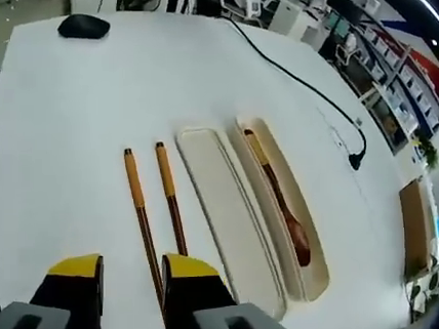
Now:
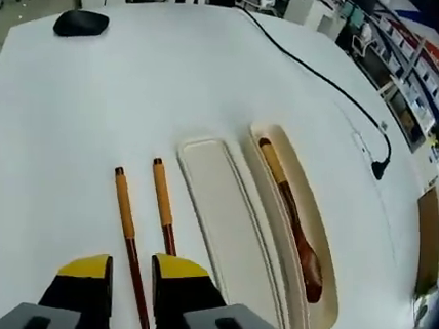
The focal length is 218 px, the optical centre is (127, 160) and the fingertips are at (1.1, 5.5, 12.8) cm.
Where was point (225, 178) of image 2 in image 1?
[217, 160]
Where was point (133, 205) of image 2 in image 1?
[141, 179]
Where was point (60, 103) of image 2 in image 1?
[68, 95]
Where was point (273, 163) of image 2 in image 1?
[257, 150]
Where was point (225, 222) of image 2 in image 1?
[219, 196]
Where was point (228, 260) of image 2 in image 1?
[225, 228]
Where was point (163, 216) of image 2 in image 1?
[167, 189]
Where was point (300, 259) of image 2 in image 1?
[288, 229]
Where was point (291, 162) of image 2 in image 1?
[273, 150]
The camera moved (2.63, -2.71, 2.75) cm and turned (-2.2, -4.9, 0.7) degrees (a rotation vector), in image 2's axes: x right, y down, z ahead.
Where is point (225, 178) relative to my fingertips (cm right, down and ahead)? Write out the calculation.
Same point in image 1: (217, 160)
Lens distortion: small
Corrected for the turn = (217, 160) rotated by (2.2, 4.9, -0.7) degrees = (240, 150)
Parallax in y = 150 - 178 = -28 px
Pixels from centre = 150 - 160 = -10 px
Depth = (focal length · move down - pixels from centre · move ahead) / parallax = (218 · (-2.71) - (-10) · 2.75) / (-28) = (-590.78 - (-27.5)) / (-28) = -563.28 / (-28) = 20.1 cm
Right of the camera ≈ 9.7 cm
Down from the camera ≈ 1.8 cm
From the fingertips = (right, down, depth) - fingertips = (9.7, 1.8, 20.1) - (1.1, 5.5, 12.8) = (8.6, -3.7, 7.3) cm
Is that point where the fingertips would close? no
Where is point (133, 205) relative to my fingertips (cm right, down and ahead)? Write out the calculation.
Same point in image 1: (141, 179)
Lens distortion: small
Corrected for the turn = (141, 179) rotated by (2.2, 4.9, -0.7) degrees = (160, 170)
Parallax in y = 170 - 205 = -35 px
Pixels from centre = 170 - 160 = 10 px
Depth = (focal length · move down - pixels from centre · move ahead) / parallax = (218 · (-2.71) - 10 · 2.75) / (-35) = (-590.78 - 27.5) / (-35) = -618.28 / (-35) = 17.7 cm
Right of the camera = (x - centre x) · depth / focal length = (133 - 127) · 17.7 / 218 = 0.5 cm
Down from the camera = (y - centre y) · depth / focal length = (205 - 160) · 17.7 / 218 = 3.7 cm
From the fingertips = (right, down, depth) - fingertips = (0.5, 3.7, 17.7) - (1.1, 5.5, 12.8) = (-0.6, -1.8, 4.9) cm
Is that point where the fingertips would close? no
